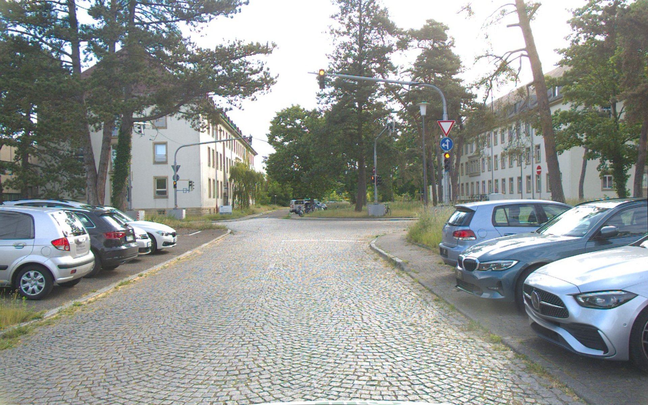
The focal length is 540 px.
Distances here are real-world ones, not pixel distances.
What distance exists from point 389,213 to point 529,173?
28237 mm

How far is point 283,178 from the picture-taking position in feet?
215

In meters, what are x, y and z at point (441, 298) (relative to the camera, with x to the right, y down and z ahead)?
(1.85, 1.55, 8.92)

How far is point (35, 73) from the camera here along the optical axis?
26.0 metres

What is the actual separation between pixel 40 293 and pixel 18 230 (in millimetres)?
1064

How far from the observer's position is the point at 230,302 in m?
8.58

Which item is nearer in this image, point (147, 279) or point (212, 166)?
point (147, 279)

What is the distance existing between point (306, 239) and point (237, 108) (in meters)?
9.82

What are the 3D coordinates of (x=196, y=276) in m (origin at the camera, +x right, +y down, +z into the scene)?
(-2.92, 1.61, 11.96)

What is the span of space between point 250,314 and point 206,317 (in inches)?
23.7

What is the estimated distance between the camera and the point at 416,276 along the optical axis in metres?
11.3

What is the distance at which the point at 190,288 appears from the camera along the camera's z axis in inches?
402

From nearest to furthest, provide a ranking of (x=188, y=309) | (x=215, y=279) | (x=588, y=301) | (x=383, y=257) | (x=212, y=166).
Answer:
(x=588, y=301) < (x=188, y=309) < (x=215, y=279) < (x=383, y=257) < (x=212, y=166)

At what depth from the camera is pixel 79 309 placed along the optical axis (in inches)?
342

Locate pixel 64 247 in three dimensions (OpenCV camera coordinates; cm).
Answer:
(-453, 78, 931)

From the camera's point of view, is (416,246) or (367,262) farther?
(416,246)

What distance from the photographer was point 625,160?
3388 cm

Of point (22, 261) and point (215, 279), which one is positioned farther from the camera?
point (215, 279)

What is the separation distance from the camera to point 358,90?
2078 inches

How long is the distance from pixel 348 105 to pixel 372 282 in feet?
147

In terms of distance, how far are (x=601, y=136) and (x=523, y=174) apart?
137 feet

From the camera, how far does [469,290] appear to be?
26.9 feet

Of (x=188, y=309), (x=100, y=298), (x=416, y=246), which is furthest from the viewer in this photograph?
(x=416, y=246)
